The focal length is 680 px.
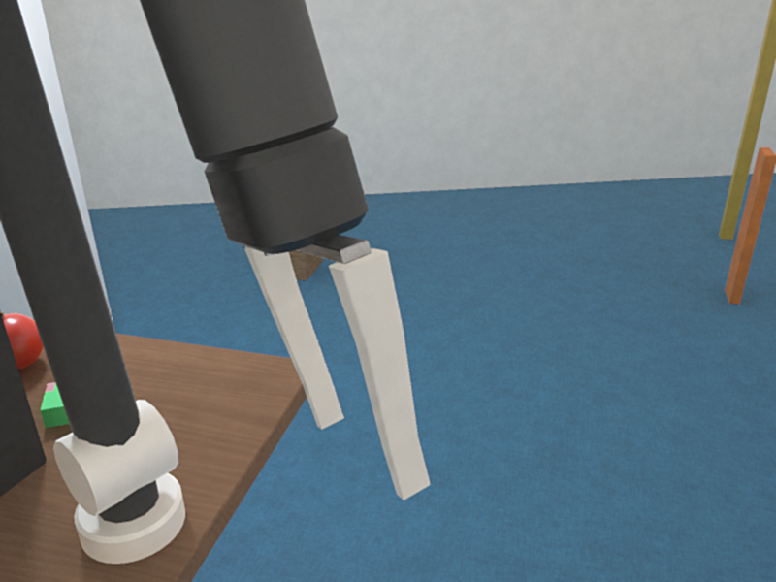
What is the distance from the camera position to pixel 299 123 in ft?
0.95

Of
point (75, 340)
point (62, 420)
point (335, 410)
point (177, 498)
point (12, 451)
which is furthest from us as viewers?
point (62, 420)

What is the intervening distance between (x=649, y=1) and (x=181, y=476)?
3558mm

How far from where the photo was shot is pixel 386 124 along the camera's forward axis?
3596mm

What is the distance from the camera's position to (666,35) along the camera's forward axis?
11.721 feet

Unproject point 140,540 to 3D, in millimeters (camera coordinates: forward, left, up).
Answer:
(655, 238, -240)

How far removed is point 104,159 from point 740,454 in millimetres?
3122

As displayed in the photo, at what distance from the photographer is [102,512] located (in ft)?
2.18

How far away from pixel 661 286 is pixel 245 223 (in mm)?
2687

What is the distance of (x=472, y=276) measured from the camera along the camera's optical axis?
111.09 inches

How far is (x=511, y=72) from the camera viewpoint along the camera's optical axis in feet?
11.67

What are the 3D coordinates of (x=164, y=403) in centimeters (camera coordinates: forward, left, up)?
(89.6, 29.4, -14.7)

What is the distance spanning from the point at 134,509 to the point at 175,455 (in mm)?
64

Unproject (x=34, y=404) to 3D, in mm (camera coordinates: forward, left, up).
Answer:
(896, 464, -150)

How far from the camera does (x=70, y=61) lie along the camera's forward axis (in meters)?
3.26

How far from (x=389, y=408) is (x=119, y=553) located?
0.48 meters

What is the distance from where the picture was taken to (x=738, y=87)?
3753 mm

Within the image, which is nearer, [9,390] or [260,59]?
[260,59]

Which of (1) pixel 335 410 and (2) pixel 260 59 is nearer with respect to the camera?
(2) pixel 260 59

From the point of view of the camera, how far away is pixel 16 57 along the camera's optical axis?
0.52 m

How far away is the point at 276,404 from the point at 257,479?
3.163 feet

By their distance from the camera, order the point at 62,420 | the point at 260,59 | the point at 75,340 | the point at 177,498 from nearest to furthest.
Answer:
1. the point at 260,59
2. the point at 75,340
3. the point at 177,498
4. the point at 62,420
